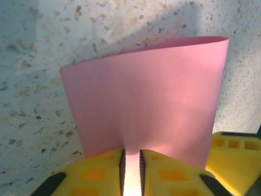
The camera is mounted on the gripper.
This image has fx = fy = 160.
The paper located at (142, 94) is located 3.8 centimeters from the end effector's fingertips.
